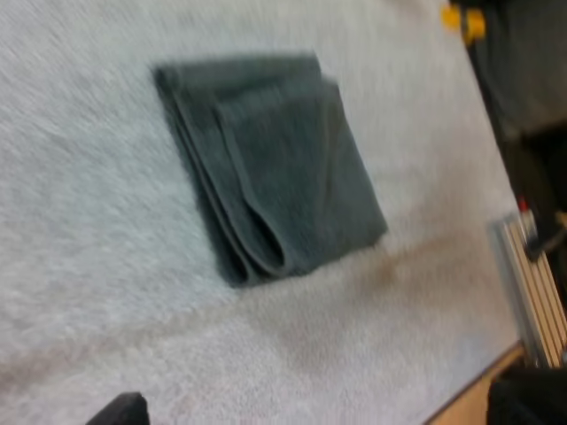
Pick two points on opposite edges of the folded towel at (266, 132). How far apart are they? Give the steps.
Actual span ~ 14.3 cm
Endpoints: (234, 57), (324, 264)
Span in pixels = sqrt((324 - 234)**2 + (264 - 57)**2) = 226 px
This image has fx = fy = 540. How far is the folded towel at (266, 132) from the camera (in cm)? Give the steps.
Distance from the camera = focal length * actual span / span in pixels = 540 * 14.3 / 226 = 34.2 cm
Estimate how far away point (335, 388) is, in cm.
34.0
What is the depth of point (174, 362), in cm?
26.8
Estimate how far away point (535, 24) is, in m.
1.091
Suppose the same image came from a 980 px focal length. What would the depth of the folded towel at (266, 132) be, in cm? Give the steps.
Distance from the camera = focal length * actual span / span in pixels = 980 * 14.3 / 226 = 62.0 cm
